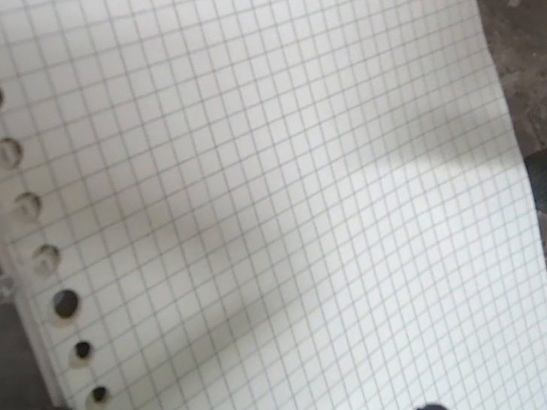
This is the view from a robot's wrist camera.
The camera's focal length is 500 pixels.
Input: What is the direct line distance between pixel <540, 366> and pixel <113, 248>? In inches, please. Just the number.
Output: 6.5
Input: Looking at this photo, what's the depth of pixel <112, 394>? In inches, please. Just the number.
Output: 4.1
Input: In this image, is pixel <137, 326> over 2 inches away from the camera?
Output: yes
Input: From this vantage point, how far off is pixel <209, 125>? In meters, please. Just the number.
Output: 0.113
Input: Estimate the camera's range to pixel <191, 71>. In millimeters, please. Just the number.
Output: 110
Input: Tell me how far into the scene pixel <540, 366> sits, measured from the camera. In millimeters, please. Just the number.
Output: 197
